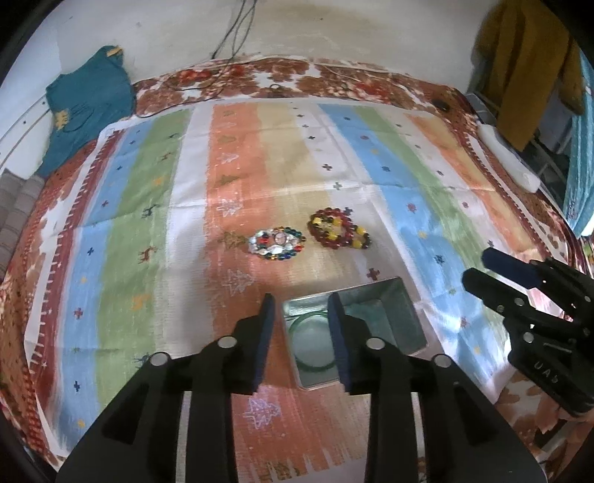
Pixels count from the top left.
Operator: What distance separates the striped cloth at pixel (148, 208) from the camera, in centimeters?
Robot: It's 32.7 cm away.
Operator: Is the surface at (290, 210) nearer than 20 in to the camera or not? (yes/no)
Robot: Yes
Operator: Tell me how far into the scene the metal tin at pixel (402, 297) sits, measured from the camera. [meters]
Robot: Roughly 0.235 m from the viewpoint.
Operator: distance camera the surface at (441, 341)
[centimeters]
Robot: I'd estimate 25.8 cm.
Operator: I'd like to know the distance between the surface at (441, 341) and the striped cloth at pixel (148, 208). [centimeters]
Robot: I get 50.8 cm.
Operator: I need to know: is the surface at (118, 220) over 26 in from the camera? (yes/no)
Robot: No
